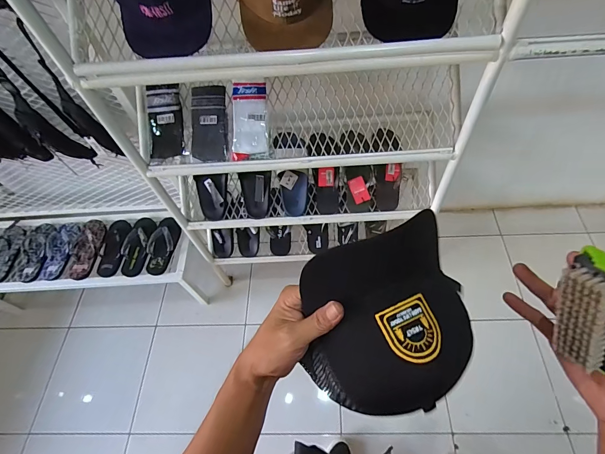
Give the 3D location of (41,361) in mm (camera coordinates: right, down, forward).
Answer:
(-1131, 580, 1545)

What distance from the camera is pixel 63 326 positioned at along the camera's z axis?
1.592 meters

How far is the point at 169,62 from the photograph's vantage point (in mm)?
679

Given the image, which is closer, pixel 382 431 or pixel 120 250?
pixel 382 431

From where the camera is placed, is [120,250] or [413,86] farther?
[120,250]

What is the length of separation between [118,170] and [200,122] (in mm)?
600

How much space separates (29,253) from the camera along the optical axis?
4.732ft

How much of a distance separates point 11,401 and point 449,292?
1.903m

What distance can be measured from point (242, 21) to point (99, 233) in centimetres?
115.9

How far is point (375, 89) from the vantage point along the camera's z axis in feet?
2.828

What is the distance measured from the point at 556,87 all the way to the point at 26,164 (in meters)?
1.857

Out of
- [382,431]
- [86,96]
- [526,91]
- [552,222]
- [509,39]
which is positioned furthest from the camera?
[552,222]

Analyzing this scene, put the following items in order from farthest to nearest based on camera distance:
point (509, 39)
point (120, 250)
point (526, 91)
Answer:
point (120, 250) > point (526, 91) > point (509, 39)

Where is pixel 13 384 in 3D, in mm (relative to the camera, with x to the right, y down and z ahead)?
(-1224, 667, 1518)

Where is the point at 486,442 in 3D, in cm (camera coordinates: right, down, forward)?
(64.7, 75.6, 119.9)

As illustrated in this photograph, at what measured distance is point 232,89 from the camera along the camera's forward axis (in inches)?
34.66

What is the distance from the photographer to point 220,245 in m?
1.379

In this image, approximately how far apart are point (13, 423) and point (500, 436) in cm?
190.5

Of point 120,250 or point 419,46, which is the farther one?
point 120,250

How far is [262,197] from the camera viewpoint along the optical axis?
43.67 inches

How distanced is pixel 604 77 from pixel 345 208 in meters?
0.896

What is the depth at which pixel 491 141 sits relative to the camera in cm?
129.8

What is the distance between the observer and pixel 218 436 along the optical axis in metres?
0.355
